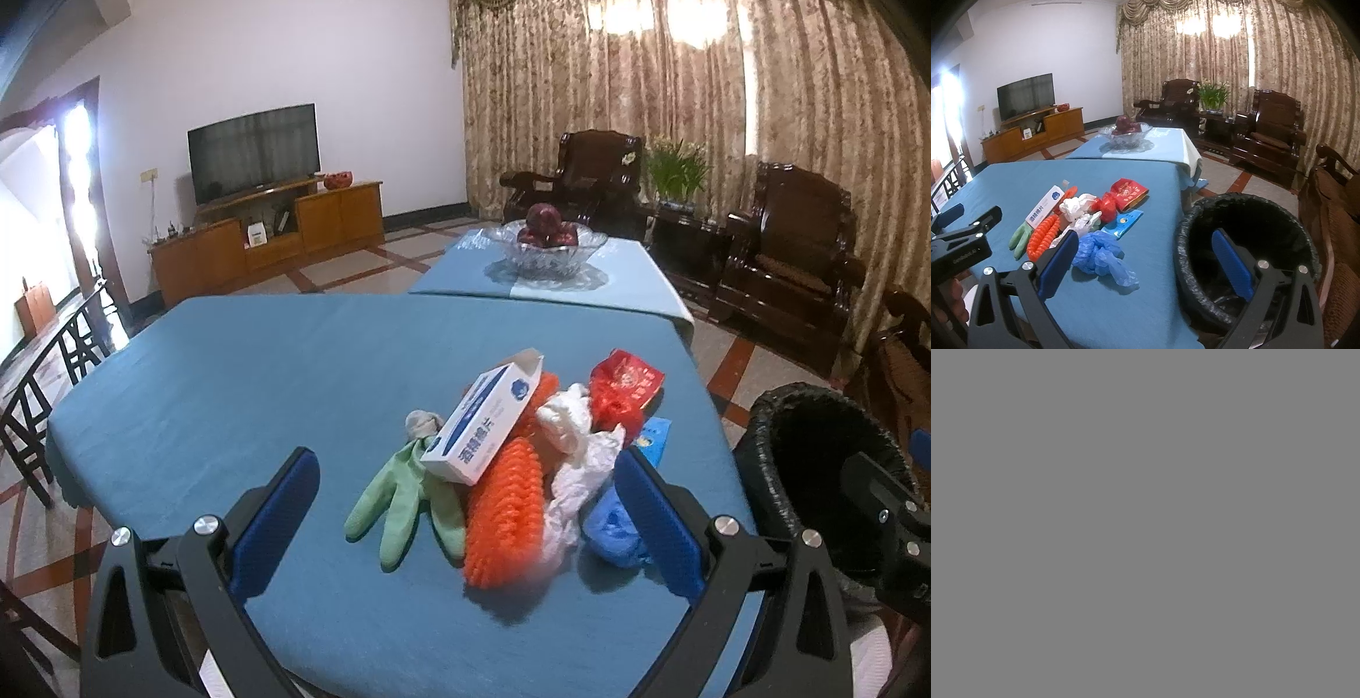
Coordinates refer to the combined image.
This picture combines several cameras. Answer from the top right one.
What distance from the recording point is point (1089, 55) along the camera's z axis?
8.848 ft

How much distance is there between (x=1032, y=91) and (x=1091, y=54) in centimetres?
159.0

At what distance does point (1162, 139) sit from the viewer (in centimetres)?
88.6

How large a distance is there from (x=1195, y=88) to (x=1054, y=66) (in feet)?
8.881

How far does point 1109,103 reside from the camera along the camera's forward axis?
362.6 cm

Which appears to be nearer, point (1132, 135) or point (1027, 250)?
point (1027, 250)

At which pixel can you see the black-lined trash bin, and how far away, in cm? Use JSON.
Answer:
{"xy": [1247, 215], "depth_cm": 37.1}

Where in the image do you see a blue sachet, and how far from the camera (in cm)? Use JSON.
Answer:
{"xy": [1124, 221], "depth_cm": 36.0}

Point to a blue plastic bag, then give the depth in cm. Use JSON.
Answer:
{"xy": [1100, 252], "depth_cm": 24.1}

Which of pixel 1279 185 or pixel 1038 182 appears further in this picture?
pixel 1279 185

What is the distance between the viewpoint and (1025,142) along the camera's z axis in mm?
2296

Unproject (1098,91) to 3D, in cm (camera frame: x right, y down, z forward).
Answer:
(-108.4, -212.4, 326.9)

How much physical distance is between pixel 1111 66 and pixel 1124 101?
97.6cm

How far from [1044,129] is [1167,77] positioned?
8.501 ft

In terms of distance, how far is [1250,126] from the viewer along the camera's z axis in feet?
5.087

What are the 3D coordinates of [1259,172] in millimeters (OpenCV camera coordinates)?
(1295, -111, 1545)

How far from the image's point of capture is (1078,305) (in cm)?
19.5

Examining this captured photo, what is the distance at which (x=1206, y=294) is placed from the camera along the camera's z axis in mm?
185

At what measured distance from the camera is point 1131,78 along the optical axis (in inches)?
130.46

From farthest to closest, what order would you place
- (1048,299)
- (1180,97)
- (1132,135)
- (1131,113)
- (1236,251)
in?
(1131,113) → (1180,97) → (1132,135) → (1048,299) → (1236,251)
